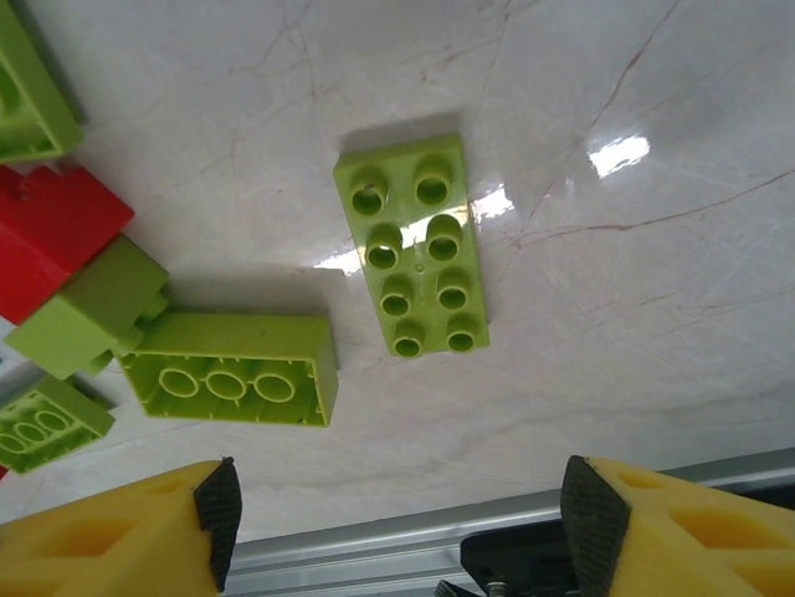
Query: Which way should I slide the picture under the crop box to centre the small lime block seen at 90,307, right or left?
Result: right
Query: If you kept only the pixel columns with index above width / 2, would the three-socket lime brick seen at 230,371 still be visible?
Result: no
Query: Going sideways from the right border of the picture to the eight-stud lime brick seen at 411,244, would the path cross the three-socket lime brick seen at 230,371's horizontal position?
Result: no
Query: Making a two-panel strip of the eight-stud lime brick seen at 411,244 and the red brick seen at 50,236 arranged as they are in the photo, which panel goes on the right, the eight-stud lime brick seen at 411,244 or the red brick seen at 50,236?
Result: the eight-stud lime brick
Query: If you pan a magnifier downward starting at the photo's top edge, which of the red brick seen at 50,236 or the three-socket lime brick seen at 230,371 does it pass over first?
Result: the red brick
